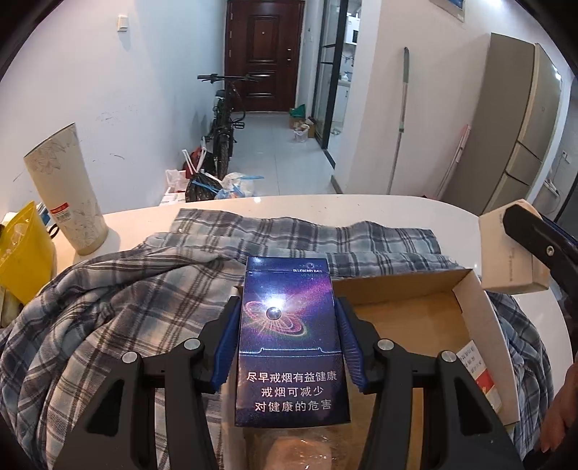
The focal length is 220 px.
cardboard box in frame - Yes
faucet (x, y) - Faucet not visible
direct distance the surface at (137,223)–the surface at (111,310) - 15.0 cm
